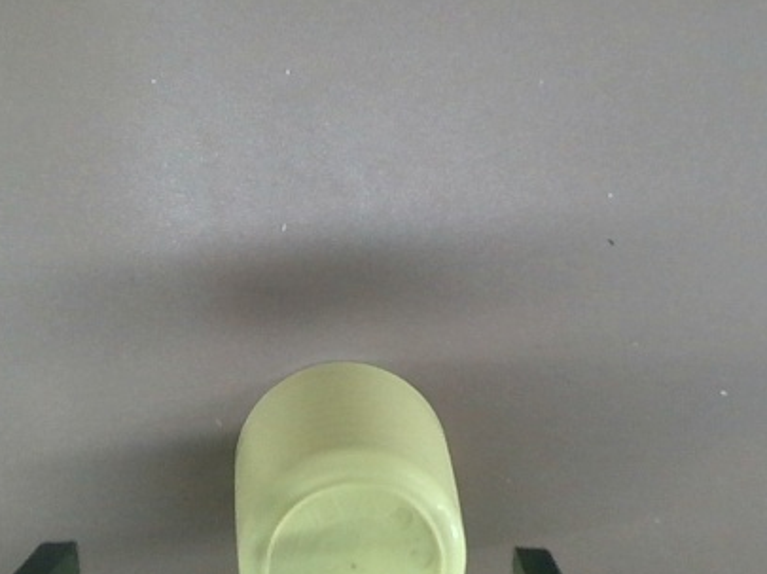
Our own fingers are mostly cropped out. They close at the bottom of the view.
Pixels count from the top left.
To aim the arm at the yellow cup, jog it 1.1 cm to the right and 0.8 cm up.
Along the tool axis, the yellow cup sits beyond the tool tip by 1.5 cm.
